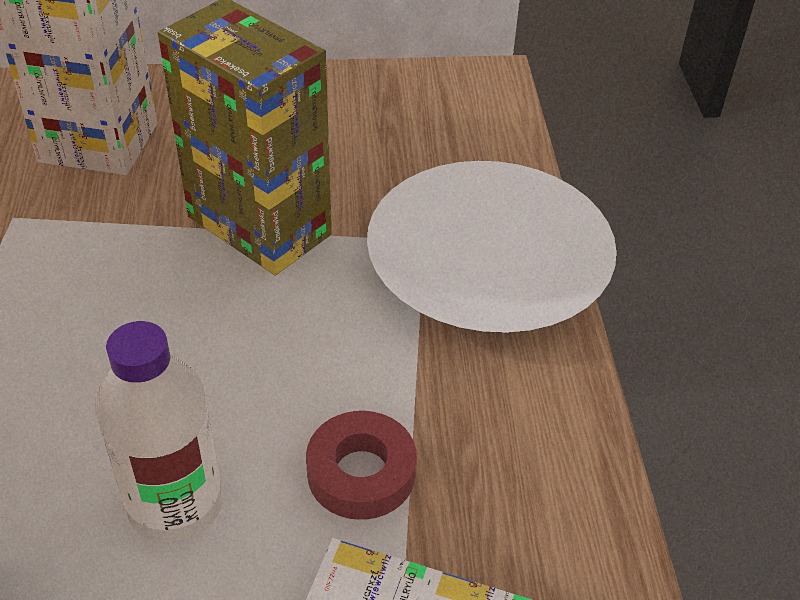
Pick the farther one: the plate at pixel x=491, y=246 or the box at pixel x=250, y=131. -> The plate is the more distant one.
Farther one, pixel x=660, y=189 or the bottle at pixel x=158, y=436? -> Pixel x=660, y=189 is deeper.
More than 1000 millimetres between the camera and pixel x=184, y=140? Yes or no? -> No
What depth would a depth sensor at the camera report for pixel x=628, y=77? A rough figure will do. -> 2136 millimetres or so.
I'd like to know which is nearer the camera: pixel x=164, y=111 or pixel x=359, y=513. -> Should be pixel x=359, y=513.
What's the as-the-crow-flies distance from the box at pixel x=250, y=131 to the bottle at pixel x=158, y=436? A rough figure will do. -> About 229 millimetres.
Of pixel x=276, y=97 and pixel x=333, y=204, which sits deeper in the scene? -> Pixel x=333, y=204, by depth.
